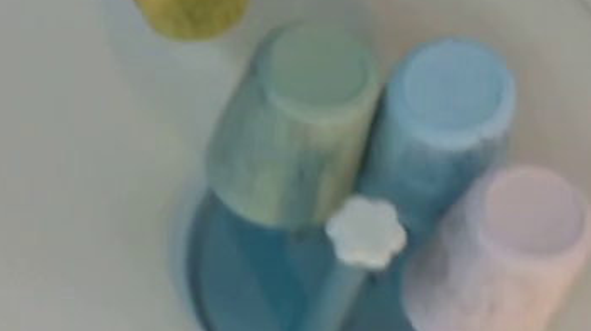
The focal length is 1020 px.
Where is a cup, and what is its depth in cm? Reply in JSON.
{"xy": [498, 265], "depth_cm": 43.2}
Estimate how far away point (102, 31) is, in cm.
60.7
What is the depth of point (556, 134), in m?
0.637
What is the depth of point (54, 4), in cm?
60.9
